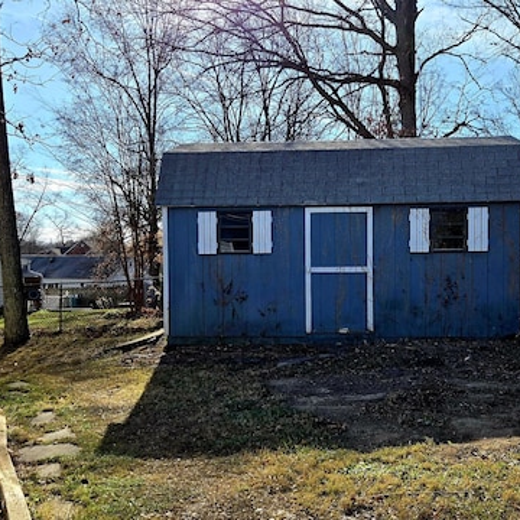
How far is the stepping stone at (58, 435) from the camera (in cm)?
484.8
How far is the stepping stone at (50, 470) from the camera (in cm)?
396.3
